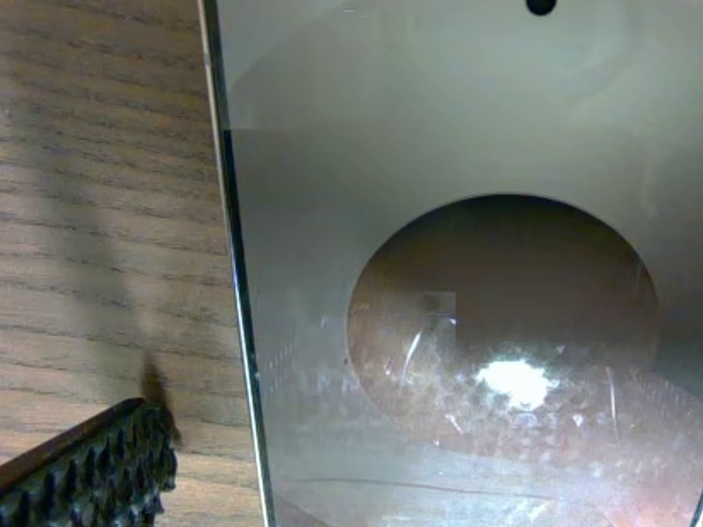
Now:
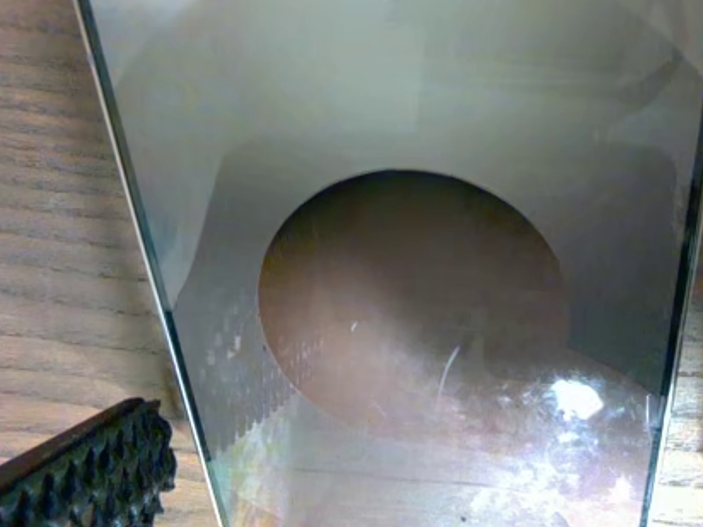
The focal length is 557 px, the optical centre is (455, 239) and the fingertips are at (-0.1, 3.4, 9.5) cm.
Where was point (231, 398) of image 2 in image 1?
[303, 407]
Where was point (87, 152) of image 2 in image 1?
[170, 150]
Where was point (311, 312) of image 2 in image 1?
[400, 328]
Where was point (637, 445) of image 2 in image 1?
[697, 464]
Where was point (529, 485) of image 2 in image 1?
[589, 498]
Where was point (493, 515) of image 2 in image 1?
[548, 526]
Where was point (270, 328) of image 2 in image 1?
[355, 341]
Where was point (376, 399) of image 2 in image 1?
[453, 414]
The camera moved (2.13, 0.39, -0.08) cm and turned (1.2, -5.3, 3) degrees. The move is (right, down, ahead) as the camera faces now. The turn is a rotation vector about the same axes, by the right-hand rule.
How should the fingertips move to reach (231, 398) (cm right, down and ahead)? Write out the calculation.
Same point in image 1: (303, 407)
Lens distortion: small
Corrected for the turn = (303, 407) rotated by (-1.2, 5.3, -3) degrees = (365, 423)
Disparity in x = 365 - 231 = 134 px
Pixels from centre = 365 - 455 = -90 px
Depth = (focal length × move right - pixels from centre × move ahead) / disparity = (557 × 2.13 - (-90) × (-0.08)) / 134 = (1186.41 - 7.2) / 134 = 1179.21 / 134 = 8.8 cm
Right of the camera = (x - centre x) × depth / focal length = (231 - 455) × 8.8 / 557 = -3.5 cm
Down from the camera = (y - centre y) × depth / focal length = (398 - 239) × 8.8 / 557 = 2.5 cm
Offset = (right, down, depth) - fingertips = (-3.5, 2.5, 8.8) - (-0.1, 3.4, 9.5) = (-3.4, -0.9, -0.7) cm
Between the fingers? maybe
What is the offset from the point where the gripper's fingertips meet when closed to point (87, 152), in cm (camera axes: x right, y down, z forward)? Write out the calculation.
Same point in image 1: (170, 150)
Lens distortion: small
Corrected for the turn = (170, 150) rotated by (-1.2, 5.3, -3) degrees = (229, 178)
Disparity in x = 229 - 87 = 142 px
Pixels from centre = 229 - 455 = -226 px
Depth = (focal length × move right - pixels from centre × move ahead) / disparity = (557 × 2.13 - (-226) × (-0.08)) / 142 = (1186.41 - 18.08) / 142 = 1168.33 / 142 = 8.2 cm
Right of the camera = (x - centre x) × depth / focal length = (87 - 455) × 8.2 / 557 = -5.4 cm
Down from the camera = (y - centre y) × depth / focal length = (152 - 239) × 8.2 / 557 = -1.3 cm
Offset = (right, down, depth) - fingertips = (-5.4, -1.3, 8.2) - (-0.1, 3.4, 9.5) = (-5.3, -4.7, -1.3) cm
Between the fingers? no
